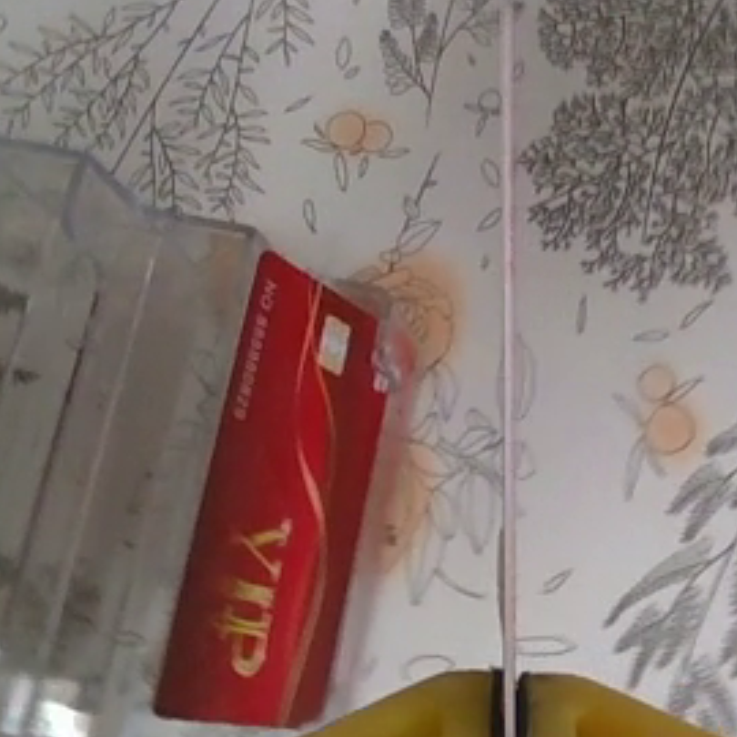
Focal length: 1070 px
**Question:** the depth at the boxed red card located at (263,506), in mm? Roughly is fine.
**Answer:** 198 millimeters.

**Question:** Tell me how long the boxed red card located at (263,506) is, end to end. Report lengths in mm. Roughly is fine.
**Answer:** 84 millimeters.

